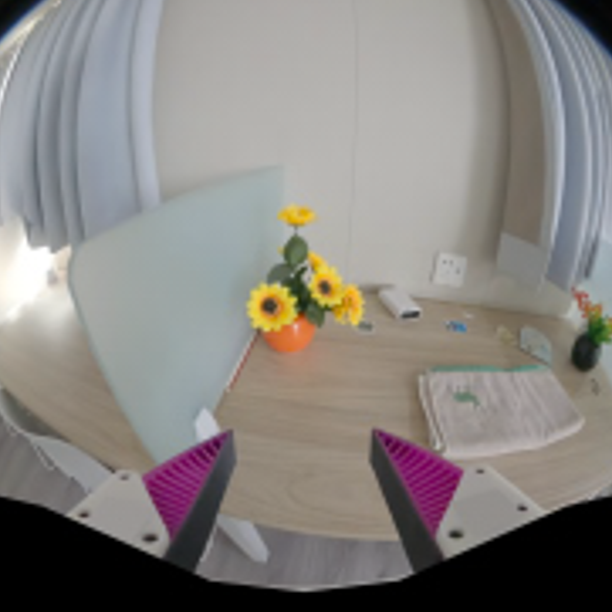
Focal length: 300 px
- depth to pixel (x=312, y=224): 28.8 in
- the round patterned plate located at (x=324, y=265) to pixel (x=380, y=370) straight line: Not in view
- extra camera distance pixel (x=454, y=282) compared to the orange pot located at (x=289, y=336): 8.1 in
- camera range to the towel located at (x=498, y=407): 16.6 in
